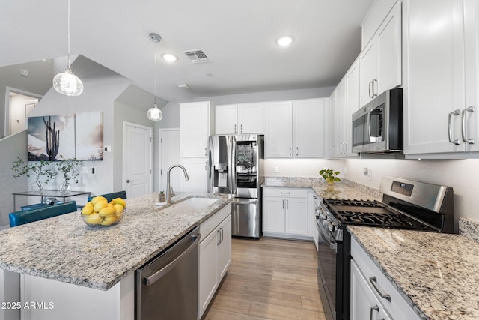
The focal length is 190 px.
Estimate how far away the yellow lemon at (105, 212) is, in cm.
117.9
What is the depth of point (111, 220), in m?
1.197
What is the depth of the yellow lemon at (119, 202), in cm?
135.4
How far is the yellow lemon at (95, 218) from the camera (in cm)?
116.4
